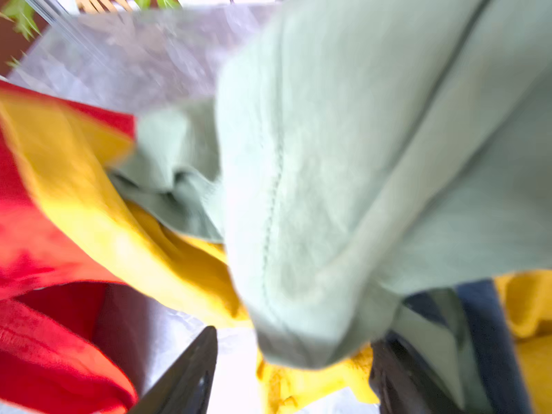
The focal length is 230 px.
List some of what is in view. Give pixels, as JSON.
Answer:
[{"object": "sage-green cloth", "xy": [356, 161]}]

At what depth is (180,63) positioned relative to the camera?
35.7 cm

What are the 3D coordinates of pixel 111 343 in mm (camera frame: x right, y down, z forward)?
(-152, 119, 228)

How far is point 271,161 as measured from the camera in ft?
0.218

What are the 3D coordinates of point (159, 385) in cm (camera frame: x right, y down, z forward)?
(-3.2, 4.6, 6.7)

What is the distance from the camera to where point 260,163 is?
68mm

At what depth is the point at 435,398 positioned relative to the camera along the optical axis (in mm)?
57

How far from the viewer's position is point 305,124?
0.200 feet

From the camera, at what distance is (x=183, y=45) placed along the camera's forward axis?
37.3cm

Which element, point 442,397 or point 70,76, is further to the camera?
point 70,76

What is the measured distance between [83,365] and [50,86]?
1.585 ft

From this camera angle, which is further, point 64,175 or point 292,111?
point 64,175

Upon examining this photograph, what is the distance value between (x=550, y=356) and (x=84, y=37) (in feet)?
2.367

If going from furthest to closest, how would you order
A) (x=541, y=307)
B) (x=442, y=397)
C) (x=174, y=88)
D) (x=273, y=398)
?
1. (x=174, y=88)
2. (x=273, y=398)
3. (x=541, y=307)
4. (x=442, y=397)

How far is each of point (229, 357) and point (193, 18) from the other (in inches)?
18.20

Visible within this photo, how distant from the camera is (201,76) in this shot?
13.07 inches

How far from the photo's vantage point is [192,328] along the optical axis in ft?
0.687

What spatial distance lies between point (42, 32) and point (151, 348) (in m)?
0.695
